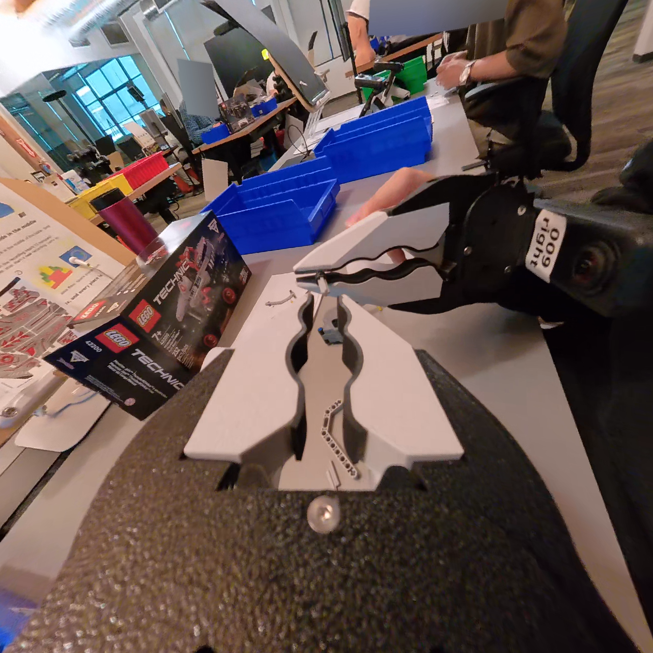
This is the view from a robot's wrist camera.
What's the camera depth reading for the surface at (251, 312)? About 47 cm
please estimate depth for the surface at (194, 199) About 440 cm
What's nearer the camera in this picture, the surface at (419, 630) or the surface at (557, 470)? The surface at (419, 630)
